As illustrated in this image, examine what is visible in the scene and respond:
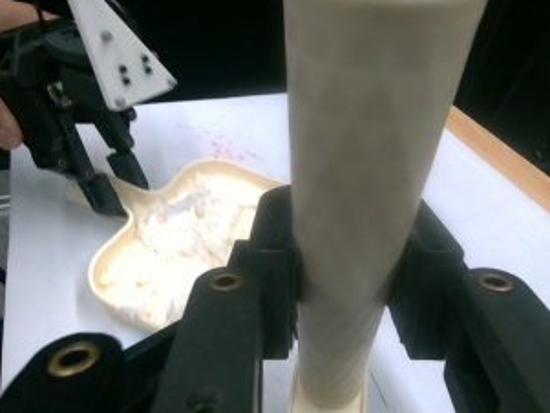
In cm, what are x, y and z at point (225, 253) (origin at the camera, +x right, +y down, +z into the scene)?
(-3.9, 3.7, 32.3)

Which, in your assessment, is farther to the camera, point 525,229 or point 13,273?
point 525,229

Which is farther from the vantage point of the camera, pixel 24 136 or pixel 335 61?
pixel 24 136

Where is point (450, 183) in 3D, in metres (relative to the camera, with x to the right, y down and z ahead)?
(0.195, -0.025, 0.427)

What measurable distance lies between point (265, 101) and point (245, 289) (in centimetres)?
47.1

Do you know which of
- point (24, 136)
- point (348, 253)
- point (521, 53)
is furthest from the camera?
point (521, 53)

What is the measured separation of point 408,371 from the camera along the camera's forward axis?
26.2 centimetres

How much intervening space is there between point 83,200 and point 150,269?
9.2 centimetres

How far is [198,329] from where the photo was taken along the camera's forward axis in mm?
61

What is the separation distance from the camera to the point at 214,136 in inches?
17.47

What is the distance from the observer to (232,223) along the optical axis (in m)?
0.348

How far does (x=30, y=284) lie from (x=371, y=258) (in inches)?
11.24

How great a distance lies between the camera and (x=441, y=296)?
2.96 inches

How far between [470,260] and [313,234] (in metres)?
0.322

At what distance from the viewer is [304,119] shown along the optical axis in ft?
0.202

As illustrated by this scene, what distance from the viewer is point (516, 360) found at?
1.99 inches

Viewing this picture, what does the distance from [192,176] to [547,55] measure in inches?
52.50

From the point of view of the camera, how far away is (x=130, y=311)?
0.276 metres

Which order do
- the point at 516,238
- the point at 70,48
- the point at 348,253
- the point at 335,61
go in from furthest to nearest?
1. the point at 516,238
2. the point at 70,48
3. the point at 348,253
4. the point at 335,61

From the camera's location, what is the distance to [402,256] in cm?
8.0

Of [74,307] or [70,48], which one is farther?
[74,307]

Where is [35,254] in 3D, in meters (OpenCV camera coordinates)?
(-0.175, 0.036, 0.304)

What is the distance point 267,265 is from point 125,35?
0.684 feet
